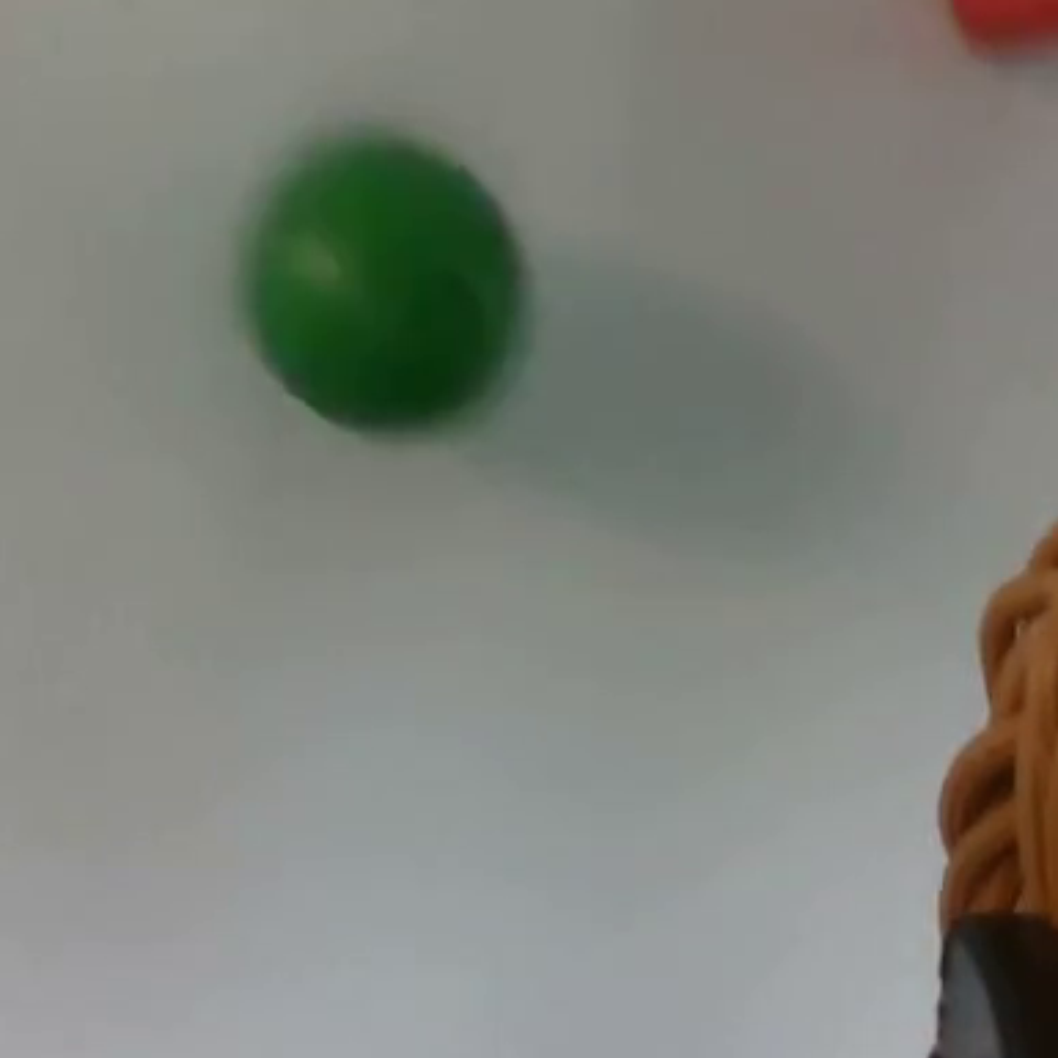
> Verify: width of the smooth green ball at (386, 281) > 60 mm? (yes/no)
No.
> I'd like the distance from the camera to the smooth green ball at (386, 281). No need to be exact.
About 25 cm.
